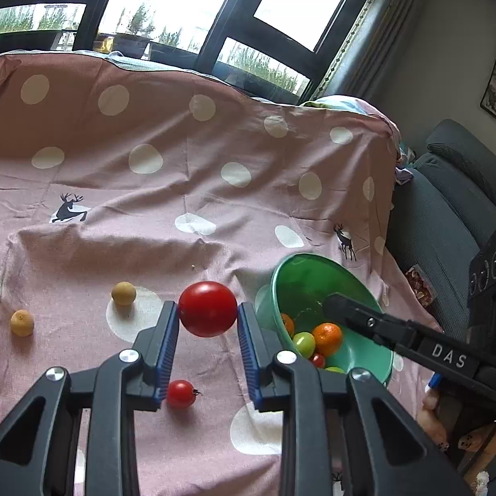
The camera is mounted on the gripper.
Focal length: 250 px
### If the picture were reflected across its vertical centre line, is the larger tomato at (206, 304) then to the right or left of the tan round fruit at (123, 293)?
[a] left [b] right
a

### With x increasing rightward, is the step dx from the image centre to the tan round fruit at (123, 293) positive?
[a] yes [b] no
b

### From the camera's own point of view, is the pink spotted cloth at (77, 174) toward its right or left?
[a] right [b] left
b

